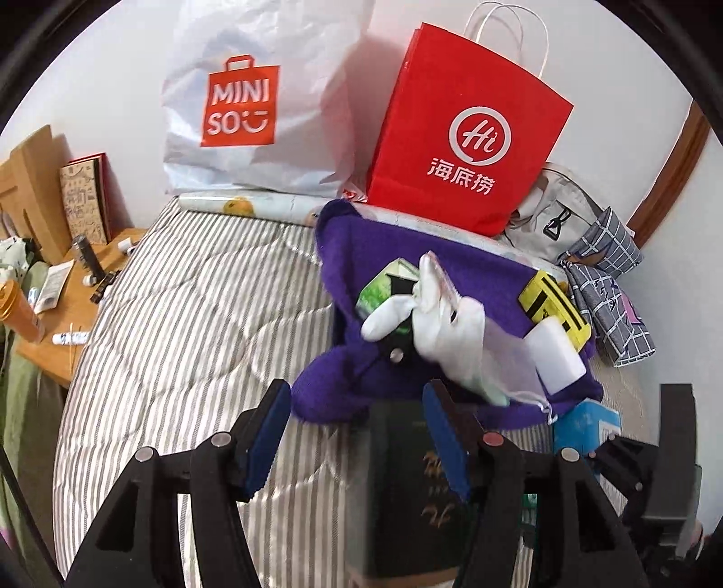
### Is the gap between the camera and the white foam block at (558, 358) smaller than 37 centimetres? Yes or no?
Yes.

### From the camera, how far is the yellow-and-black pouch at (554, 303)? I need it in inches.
Its depth is about 10.7 inches.

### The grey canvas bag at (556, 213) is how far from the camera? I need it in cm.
It's 36.0 centimetres away.

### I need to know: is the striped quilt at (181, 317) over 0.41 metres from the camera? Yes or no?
No.

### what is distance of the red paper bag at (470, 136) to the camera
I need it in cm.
I'd say 27.4 centimetres.

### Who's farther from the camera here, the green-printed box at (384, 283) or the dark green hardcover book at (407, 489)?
It's the green-printed box.

